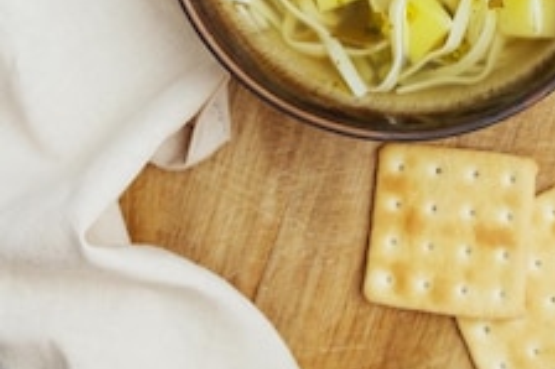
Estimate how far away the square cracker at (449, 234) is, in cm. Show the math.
Endpoints: (448, 147), (449, 318)
Physical size: about 5.6 cm
Apparent size = sqrt((449 - 448)^2 + (318 - 147)^2) = 171 px
Focal length: about 2090 px
Distance from the camera = focal length * physical size / apparent size = 2090 * 5.6 / 171 = 68.4 cm
